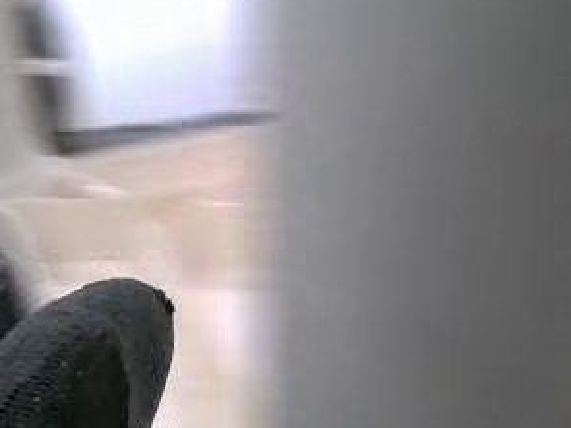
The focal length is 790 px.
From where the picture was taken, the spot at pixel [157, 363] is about 0.089 metres away.
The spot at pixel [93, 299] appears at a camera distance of 0.084 metres.
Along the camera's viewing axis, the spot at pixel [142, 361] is 0.085 metres out.
